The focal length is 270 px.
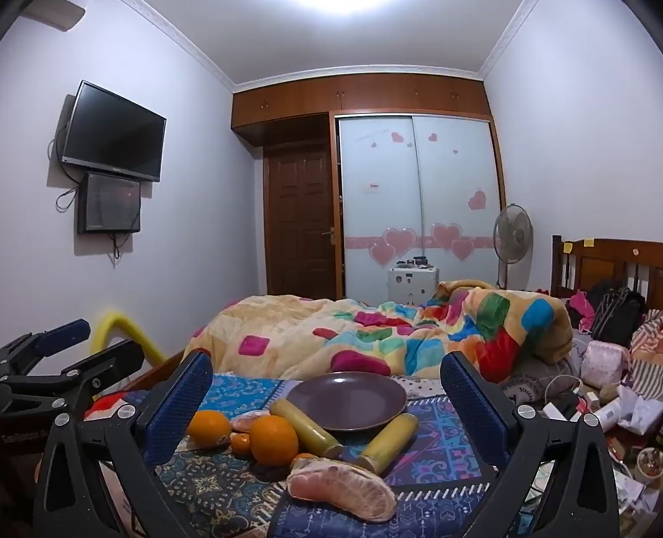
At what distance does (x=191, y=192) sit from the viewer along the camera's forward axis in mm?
1814

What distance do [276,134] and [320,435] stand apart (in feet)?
9.623

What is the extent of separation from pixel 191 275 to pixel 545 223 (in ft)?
8.473

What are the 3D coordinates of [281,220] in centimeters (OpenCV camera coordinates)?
(-57.0, -55.7, 300.5)

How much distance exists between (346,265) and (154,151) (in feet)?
5.706

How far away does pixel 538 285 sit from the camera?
1540mm

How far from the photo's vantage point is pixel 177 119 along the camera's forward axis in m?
1.521

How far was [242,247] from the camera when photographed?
2713 mm

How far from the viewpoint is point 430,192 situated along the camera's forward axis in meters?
2.148

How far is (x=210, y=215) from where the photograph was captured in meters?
2.102

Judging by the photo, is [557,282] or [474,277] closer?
[557,282]

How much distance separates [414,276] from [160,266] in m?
1.728

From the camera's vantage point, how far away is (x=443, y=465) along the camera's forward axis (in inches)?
9.32

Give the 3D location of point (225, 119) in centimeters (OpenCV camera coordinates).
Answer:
(-102.6, -148.4, 221.9)

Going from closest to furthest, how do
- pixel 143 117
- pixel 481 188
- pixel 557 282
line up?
pixel 143 117 → pixel 557 282 → pixel 481 188

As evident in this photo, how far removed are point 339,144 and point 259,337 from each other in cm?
197.2

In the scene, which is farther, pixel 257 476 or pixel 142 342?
pixel 142 342

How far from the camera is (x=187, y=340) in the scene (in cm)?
170.1

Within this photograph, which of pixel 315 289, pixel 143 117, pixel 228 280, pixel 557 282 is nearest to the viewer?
pixel 143 117

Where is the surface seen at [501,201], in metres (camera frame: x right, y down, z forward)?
(1.520, -0.615, 2.028)

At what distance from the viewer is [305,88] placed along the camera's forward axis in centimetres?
219.4

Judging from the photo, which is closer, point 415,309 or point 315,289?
point 415,309

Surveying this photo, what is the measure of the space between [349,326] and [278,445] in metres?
0.769
